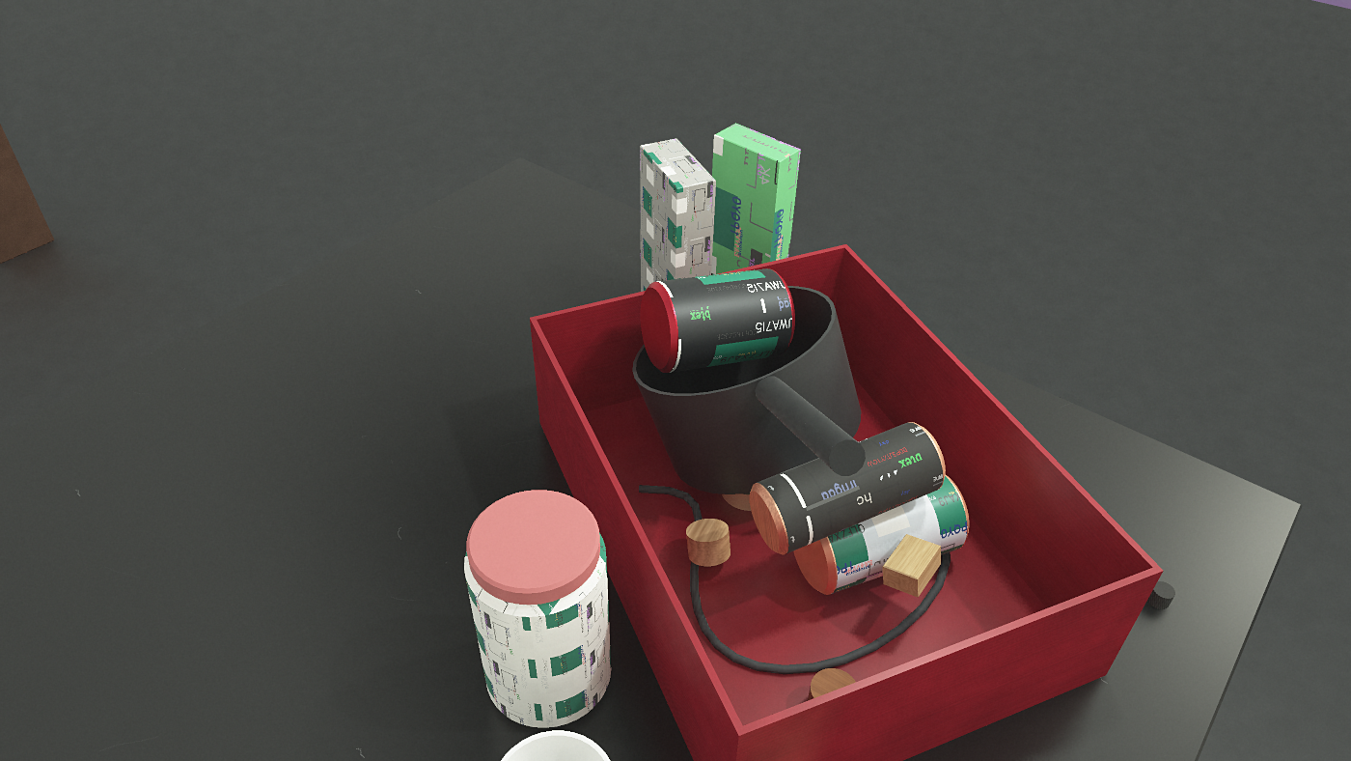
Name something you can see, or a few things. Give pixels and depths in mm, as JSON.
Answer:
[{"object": "box", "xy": [675, 213], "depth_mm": 881}, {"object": "can", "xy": [716, 320], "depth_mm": 778}]

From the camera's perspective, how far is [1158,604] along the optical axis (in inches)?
29.66

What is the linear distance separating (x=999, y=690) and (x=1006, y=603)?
116 millimetres

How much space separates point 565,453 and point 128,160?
2.827 m

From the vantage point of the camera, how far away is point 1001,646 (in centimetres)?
60.7

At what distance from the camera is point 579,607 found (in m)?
0.597

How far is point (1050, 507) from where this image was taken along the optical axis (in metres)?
0.717

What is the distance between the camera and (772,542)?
2.262 feet

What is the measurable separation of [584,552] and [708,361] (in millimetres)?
247

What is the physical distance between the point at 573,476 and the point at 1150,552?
46.9cm

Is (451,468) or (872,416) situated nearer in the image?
(451,468)

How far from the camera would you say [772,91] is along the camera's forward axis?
3490 millimetres

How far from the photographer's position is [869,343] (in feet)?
2.963

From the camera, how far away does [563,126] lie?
3265 mm

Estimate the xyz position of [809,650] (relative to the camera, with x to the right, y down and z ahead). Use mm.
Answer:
(97, 196, 720)

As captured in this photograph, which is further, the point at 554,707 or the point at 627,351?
the point at 627,351

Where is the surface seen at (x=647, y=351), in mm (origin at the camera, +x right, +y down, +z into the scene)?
(-23, -24, 822)

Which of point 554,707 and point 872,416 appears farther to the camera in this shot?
point 872,416
